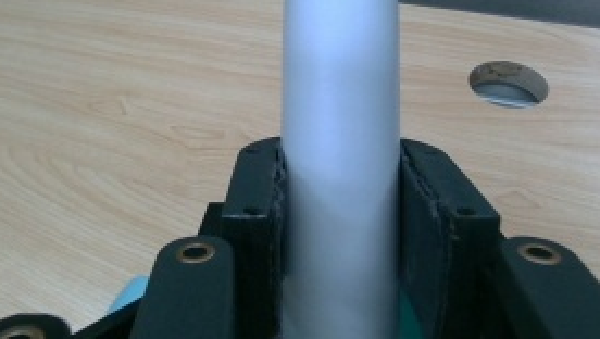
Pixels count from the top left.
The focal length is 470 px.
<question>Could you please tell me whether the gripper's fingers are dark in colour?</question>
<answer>Yes, the gripper's fingers are black.</answer>
<question>Point (x=557, y=46) — depth? Use metres.</question>
<answer>About 0.335 m.</answer>
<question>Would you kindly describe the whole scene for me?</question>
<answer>A pale, smooth cylindrical object stands between the two black fingers of a gripper. Behind it is a light surface with a wood-grain pattern and a round hole towards the right. Small bits of blue and green show near the bottom, partly hidden by the gripper.</answer>
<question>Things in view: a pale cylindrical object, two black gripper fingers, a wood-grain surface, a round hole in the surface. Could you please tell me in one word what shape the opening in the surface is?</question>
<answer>Round</answer>
<question>Checking: how far is point (x=103, y=135) from my camera right now? Use metres.</question>
<answer>About 0.297 m.</answer>
<question>Can you tell me whether the point at (x=340, y=105) or point (x=577, y=131) is closer to the camera?</question>
<answer>The point at (x=340, y=105).</answer>
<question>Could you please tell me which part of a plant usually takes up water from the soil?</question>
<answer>The roots</answer>
